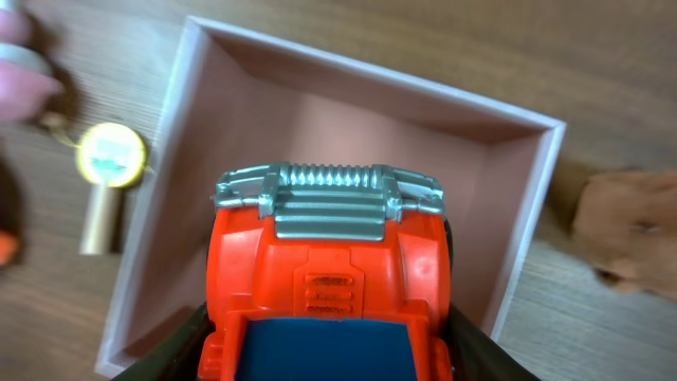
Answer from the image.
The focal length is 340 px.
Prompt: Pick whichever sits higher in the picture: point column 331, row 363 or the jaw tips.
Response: The jaw tips.

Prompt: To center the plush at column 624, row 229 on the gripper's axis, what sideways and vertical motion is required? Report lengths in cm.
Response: 16.9 cm right and 3.3 cm down.

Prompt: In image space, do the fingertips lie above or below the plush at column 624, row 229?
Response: Below.

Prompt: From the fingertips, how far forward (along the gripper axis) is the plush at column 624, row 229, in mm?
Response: 101 mm.

